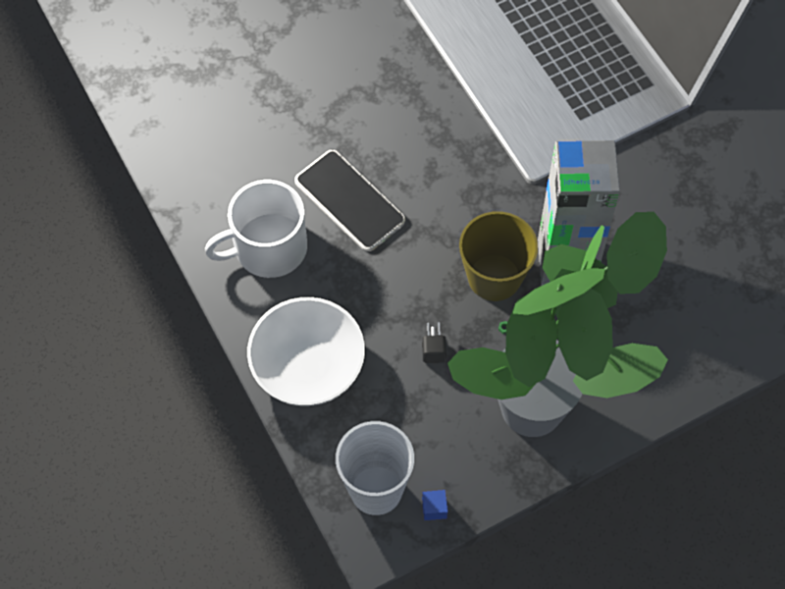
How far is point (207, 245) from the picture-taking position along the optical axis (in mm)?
1762

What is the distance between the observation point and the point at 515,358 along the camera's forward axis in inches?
58.79

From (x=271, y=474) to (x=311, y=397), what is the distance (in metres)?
0.72

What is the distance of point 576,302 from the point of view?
4.667 ft

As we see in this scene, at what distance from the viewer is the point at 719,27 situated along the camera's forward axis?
180.2 cm

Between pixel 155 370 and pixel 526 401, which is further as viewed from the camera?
pixel 155 370

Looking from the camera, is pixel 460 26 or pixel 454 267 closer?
pixel 454 267

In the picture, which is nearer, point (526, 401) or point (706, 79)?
point (526, 401)

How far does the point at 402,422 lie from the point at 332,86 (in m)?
0.47

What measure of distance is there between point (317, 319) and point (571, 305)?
43.6 cm

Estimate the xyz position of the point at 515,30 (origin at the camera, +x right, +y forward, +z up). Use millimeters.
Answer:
(162, 1955, 346)

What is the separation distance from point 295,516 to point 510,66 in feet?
2.81

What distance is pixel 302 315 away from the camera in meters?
1.77

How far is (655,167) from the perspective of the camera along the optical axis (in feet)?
6.16

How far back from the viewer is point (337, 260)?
1822 millimetres

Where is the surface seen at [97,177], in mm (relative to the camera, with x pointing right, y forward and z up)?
(-528, 2670, 210)

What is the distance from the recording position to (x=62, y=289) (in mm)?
2572
